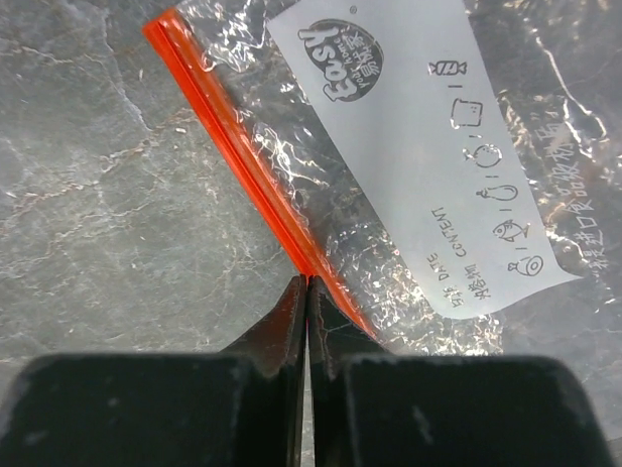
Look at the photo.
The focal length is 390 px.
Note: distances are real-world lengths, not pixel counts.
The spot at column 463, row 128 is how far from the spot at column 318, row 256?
approx 7.2 cm
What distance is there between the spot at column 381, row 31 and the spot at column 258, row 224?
The distance is about 8.2 cm.
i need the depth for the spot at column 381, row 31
The spot at column 381, row 31 sits about 12.4 cm away.
